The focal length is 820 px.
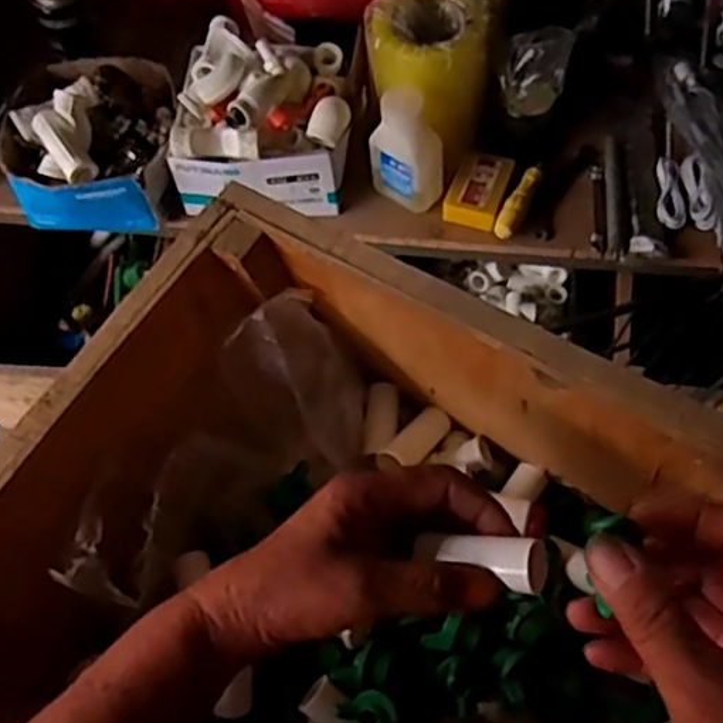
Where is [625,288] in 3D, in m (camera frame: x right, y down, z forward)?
(0.381, -0.105, 1.165)

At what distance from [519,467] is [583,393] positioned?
0.168 meters

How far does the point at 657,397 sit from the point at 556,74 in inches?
28.78

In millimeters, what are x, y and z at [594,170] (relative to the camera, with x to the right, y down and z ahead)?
(301, -246, 1045)

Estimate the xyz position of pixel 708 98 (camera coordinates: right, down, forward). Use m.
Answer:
(0.461, -0.350, 1.071)

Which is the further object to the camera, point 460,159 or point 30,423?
point 460,159

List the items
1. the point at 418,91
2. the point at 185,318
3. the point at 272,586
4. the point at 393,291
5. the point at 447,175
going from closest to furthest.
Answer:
1. the point at 272,586
2. the point at 393,291
3. the point at 185,318
4. the point at 418,91
5. the point at 447,175

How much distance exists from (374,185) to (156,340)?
24.87 inches

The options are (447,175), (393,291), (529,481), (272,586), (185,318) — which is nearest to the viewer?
(272,586)

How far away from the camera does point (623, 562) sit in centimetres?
27.8

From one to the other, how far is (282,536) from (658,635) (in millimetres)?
158

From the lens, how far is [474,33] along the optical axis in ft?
3.096

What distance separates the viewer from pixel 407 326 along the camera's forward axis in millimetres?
431

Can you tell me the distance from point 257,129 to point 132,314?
56.3cm

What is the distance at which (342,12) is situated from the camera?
1.212 metres

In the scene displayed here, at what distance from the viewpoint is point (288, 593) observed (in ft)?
1.079

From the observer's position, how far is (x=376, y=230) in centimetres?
103.2

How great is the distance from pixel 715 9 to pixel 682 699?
1.124 m

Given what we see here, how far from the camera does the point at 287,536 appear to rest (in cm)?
35.1

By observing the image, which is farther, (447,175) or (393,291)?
(447,175)

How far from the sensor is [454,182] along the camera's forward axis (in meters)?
1.023

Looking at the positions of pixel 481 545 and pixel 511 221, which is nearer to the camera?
pixel 481 545

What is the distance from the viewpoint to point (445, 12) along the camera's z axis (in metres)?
0.969
